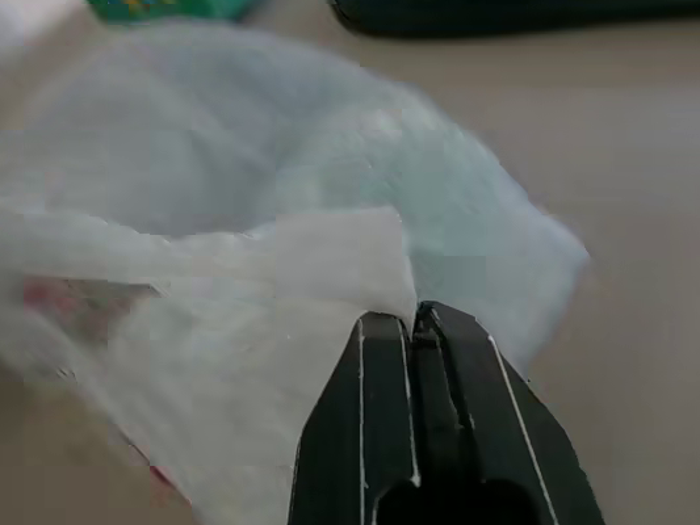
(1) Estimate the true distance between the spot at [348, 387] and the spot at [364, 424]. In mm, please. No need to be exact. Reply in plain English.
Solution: The distance separating the spot at [348, 387] and the spot at [364, 424] is roughly 7 mm.
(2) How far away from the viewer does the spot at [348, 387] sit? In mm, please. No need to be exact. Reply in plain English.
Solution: From the viewpoint of this photo, the spot at [348, 387] is 66 mm away.
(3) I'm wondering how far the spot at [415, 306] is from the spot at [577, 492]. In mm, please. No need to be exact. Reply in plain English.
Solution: Between the spot at [577, 492] and the spot at [415, 306], the distance is 40 mm.
